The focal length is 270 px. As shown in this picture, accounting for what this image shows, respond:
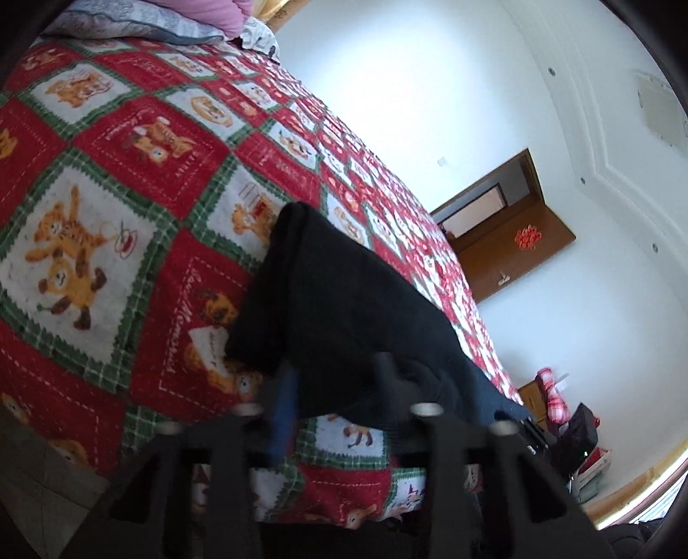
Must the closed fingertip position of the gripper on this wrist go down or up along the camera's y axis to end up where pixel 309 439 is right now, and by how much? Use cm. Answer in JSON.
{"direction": "down", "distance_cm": 4.6}

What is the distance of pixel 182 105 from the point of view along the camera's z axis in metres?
0.15

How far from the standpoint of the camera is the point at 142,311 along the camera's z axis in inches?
3.51

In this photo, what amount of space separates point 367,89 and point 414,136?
2.126 feet

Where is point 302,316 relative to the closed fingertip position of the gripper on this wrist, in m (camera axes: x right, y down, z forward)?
(-0.017, -0.023, 0.006)

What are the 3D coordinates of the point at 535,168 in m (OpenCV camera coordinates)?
(2.381, -1.488, 2.206)

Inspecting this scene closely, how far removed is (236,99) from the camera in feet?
0.78

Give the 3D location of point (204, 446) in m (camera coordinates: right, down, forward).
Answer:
(-0.037, 0.043, 0.058)

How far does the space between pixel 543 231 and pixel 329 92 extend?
9.139 ft

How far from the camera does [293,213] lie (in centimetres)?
15.9

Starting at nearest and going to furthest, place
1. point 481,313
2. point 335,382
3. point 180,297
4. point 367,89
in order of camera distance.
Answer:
point 180,297 → point 335,382 → point 367,89 → point 481,313

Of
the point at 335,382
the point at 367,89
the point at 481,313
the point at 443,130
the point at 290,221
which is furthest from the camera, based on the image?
the point at 481,313

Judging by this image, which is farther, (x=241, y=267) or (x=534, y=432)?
(x=534, y=432)

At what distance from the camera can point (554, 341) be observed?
1.90 m

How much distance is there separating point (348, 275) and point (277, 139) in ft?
0.69

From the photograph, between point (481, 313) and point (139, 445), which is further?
point (481, 313)

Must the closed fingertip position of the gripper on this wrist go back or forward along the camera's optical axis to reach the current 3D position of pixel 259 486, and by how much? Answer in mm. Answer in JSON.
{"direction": "back", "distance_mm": 33}

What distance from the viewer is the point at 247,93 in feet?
0.97

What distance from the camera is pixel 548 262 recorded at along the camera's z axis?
7.498 ft

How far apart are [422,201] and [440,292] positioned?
94.18 inches

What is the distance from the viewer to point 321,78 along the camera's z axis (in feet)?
5.45

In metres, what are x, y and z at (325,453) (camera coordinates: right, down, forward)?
(-0.006, 0.093, 0.132)

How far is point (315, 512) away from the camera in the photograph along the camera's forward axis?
11.2cm

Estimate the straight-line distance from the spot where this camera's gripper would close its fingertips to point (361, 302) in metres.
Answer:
0.05

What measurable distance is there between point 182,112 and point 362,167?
1.717 ft

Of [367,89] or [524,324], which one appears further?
[524,324]

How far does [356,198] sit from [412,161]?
2.36m
